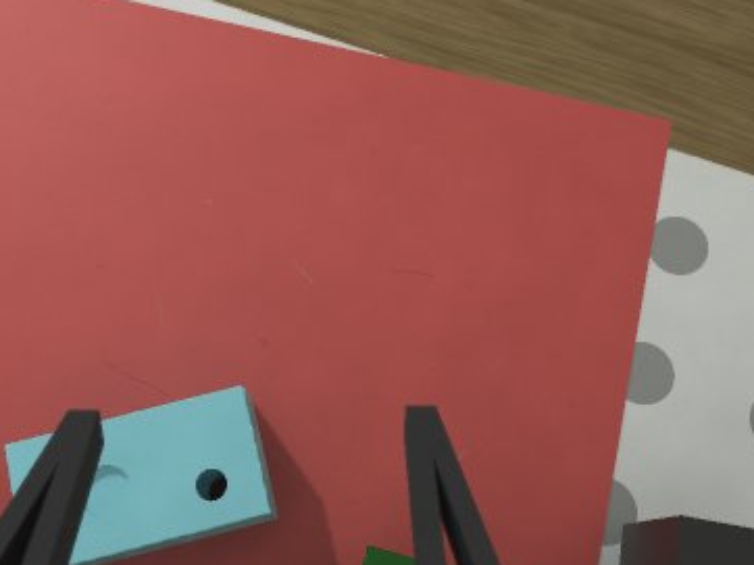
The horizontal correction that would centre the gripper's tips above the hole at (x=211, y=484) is 4.4 cm.
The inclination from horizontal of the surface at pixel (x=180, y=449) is 0 deg.
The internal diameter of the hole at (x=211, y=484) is 1.2 cm.
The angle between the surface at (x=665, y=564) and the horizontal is 90 deg.
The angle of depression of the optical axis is 75 deg.
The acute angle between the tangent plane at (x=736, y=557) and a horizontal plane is 0 deg.
